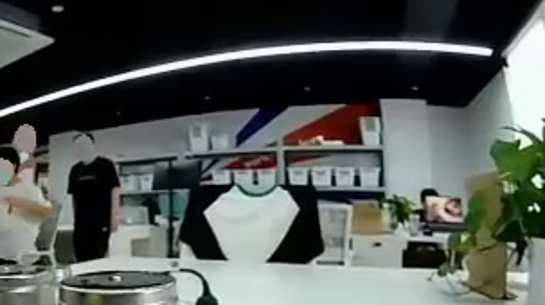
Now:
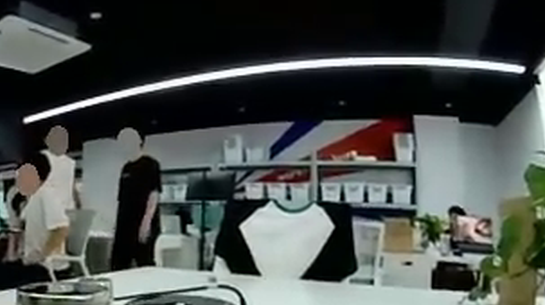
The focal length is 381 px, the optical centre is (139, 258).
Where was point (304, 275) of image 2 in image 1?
[271, 258]
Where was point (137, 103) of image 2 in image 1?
[102, 94]
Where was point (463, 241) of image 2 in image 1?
[432, 221]
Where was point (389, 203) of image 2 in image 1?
[357, 186]
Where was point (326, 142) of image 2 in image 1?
[292, 128]
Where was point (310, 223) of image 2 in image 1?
[274, 206]
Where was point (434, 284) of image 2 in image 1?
[404, 263]
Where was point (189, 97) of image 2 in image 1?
[154, 87]
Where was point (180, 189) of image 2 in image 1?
[147, 179]
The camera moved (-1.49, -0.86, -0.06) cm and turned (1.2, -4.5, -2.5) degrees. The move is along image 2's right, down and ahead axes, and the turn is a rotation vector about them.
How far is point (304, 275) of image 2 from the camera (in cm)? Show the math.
In image 1: (271, 258)
Lens distortion: too large to triangulate
Depth ≈ 109.9 cm
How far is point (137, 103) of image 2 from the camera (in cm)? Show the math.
In image 1: (102, 94)
Lens distortion: too large to triangulate
Depth ≈ 516.5 cm
